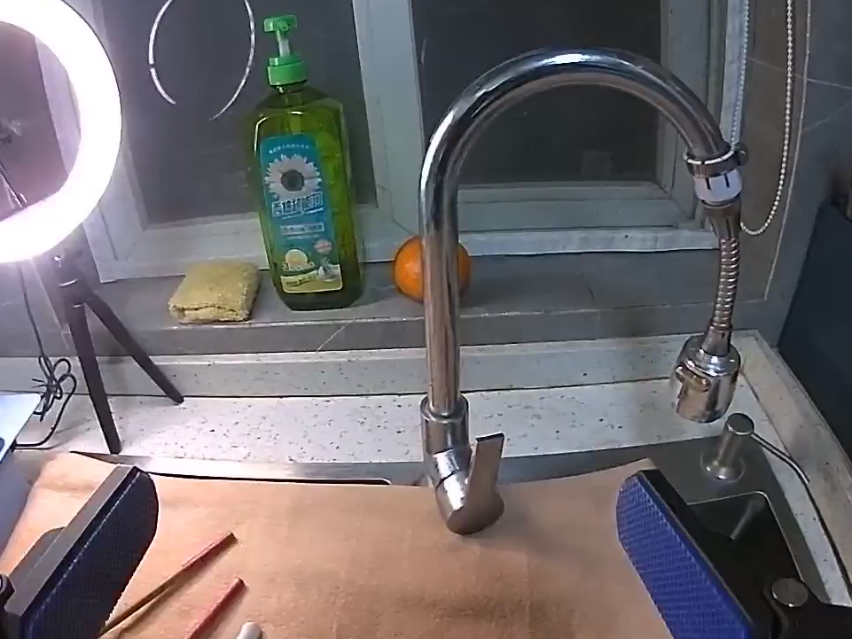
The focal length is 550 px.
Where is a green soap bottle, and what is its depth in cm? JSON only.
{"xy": [300, 170], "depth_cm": 46.8}
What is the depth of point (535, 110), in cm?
57.7
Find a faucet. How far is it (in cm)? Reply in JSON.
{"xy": [715, 386], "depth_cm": 32.5}
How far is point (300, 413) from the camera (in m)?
0.554
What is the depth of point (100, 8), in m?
0.496
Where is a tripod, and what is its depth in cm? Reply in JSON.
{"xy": [74, 291], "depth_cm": 47.1}
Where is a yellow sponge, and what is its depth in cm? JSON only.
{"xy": [216, 291], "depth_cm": 55.3}
